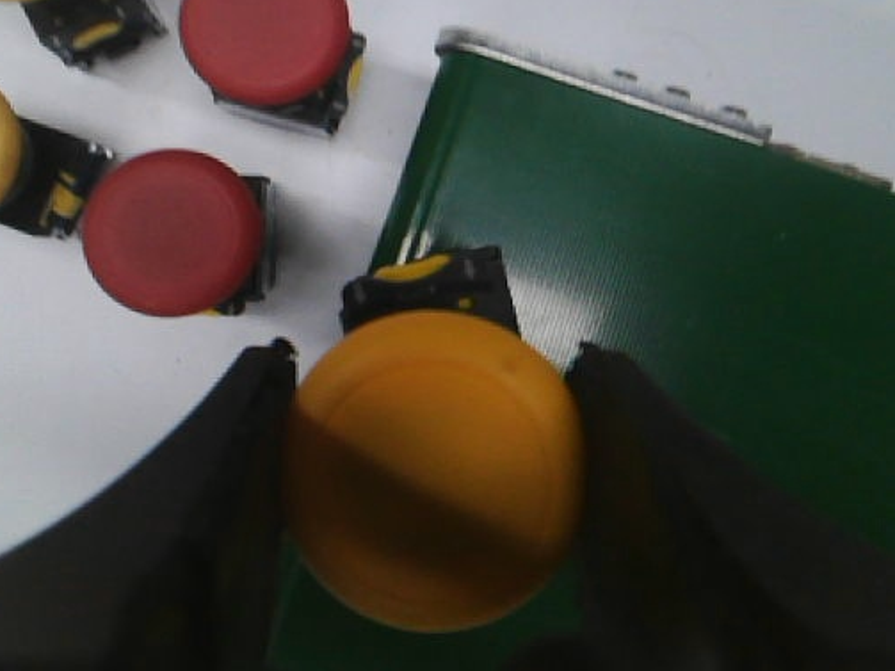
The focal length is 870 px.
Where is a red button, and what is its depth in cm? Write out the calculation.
Location: (171, 225)
Edge pixels: (82, 233), (262, 233)
Size in the image = 262 - 82 = 180 px
Physical size ≈ 3.9 cm
Distance = focal length × physical size / size in the image = 870 × 3.9 / 180 = 18.9 cm
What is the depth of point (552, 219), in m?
0.203
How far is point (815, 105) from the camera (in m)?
0.282
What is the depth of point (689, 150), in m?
0.207
